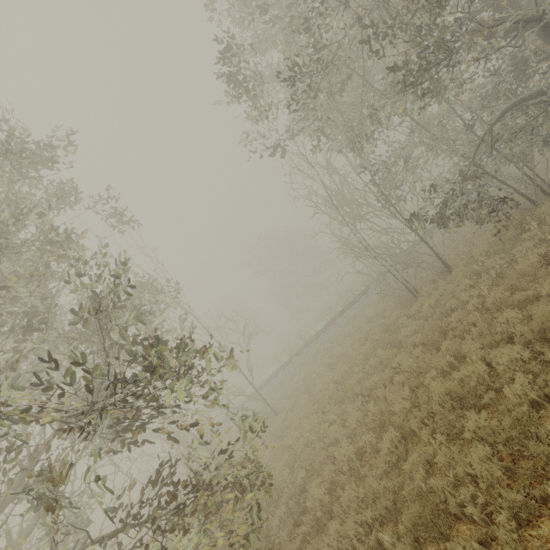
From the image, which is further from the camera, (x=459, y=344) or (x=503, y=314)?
(x=459, y=344)

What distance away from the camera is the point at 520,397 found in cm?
504

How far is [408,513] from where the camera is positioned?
169 inches

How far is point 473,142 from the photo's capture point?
1085 cm

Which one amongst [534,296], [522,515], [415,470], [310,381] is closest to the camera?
[522,515]

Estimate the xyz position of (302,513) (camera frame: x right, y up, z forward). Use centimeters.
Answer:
(72, -632, 729)

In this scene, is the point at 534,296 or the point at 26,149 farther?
the point at 534,296

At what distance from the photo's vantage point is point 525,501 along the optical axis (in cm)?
369

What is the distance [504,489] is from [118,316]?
6899 millimetres

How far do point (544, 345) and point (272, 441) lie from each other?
11.2m

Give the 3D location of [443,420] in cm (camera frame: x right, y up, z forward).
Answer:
(355, -306, 579)

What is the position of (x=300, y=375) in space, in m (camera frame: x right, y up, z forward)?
(1.75, -6.96, 18.95)

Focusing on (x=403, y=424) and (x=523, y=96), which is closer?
(x=403, y=424)

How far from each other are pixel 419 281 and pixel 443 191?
587cm

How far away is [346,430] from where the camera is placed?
857 cm

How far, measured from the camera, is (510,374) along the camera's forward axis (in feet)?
18.2

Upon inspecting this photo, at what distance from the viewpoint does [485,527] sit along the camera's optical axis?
400cm

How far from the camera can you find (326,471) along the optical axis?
7.11m

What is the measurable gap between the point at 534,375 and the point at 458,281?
22.7 feet

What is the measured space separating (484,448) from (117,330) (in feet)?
26.7

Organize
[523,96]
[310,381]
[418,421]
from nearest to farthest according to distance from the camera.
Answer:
[418,421]
[523,96]
[310,381]

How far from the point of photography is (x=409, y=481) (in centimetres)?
567
